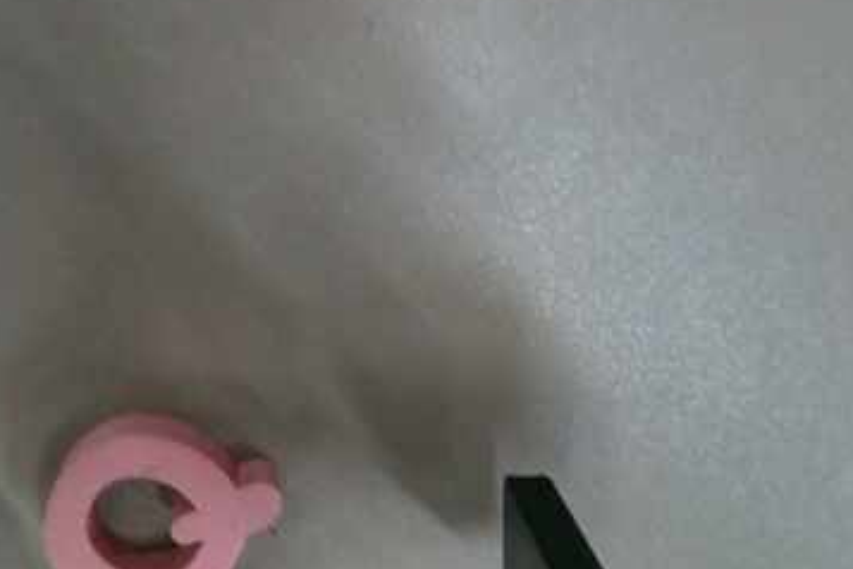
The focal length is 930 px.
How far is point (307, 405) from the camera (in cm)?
15.3
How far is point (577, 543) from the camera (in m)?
0.12
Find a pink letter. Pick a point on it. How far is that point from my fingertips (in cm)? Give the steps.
Where the fingertips would meet: at (231, 496), depth ~ 16.4 cm
Pink letter: at (230, 500), depth ~ 14.7 cm
Ahead = object depth - fingertip depth = 14.7 - 16.4 = -1.7 cm
Right of the fingertips ~ 0.1 cm
Down from the fingertips ~ -0.5 cm
Straight-line distance = sqrt(ahead**2 + right**2 + down**2) = sqrt((-1.7)**2 + 0.1**2 + (-0.5)**2) = 1.8 cm
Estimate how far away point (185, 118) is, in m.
0.15
